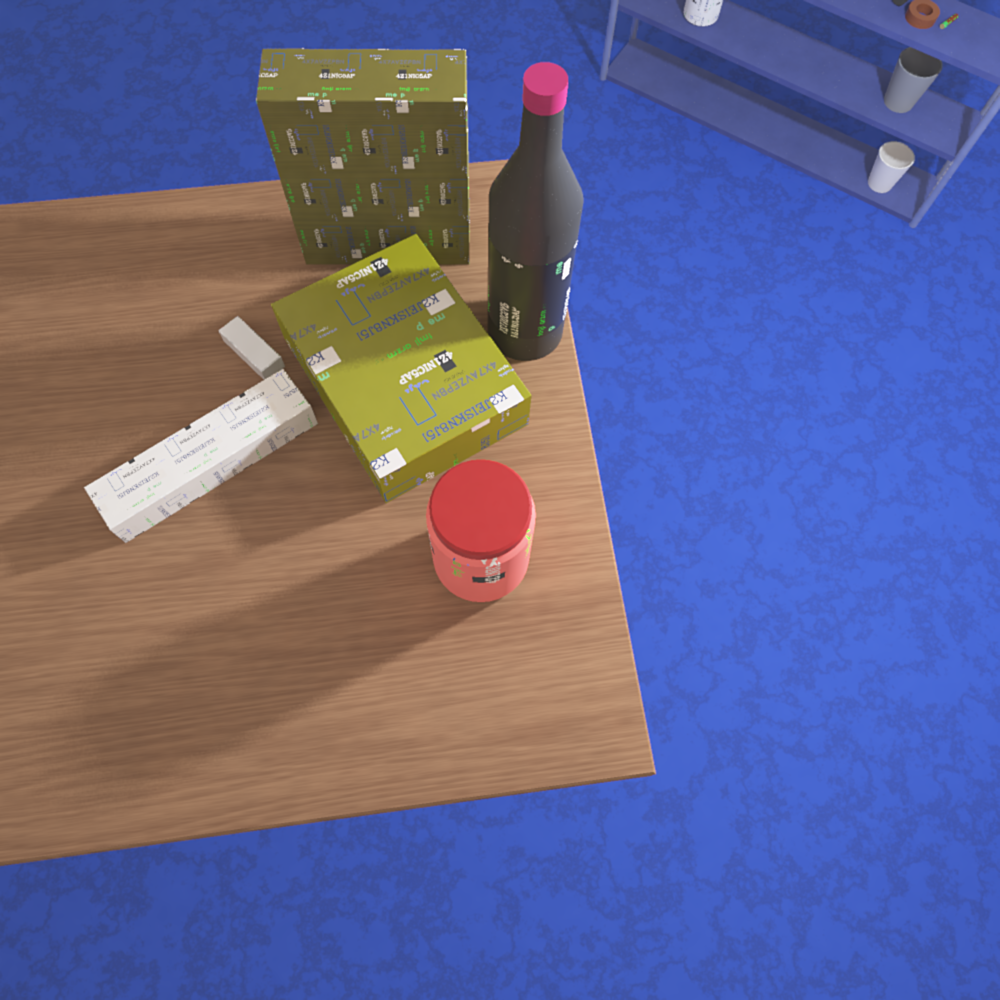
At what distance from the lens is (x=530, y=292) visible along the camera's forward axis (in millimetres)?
733

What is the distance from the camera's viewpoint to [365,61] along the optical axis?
2.291 feet

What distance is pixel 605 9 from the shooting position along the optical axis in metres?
2.21

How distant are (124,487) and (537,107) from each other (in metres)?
0.47

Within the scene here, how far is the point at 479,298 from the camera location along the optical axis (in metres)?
0.86

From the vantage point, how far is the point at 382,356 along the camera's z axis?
76.9 centimetres

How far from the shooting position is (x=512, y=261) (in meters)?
0.70

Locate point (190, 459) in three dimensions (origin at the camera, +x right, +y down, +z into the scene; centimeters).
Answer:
(-27.3, -3.6, 75.3)

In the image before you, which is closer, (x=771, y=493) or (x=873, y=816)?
(x=873, y=816)

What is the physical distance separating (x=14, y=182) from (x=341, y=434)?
166.1cm

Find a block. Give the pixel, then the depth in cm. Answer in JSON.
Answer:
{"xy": [251, 348], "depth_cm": 81.5}

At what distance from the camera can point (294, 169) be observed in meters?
0.75

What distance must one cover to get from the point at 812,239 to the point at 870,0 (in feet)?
1.56

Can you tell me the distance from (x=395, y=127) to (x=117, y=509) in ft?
1.31

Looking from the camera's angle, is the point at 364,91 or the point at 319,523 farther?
the point at 319,523

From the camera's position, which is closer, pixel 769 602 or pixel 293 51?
pixel 293 51

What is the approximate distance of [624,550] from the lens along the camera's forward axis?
1667 millimetres

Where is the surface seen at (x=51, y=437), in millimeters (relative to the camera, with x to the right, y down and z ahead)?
(-420, -59, 799)
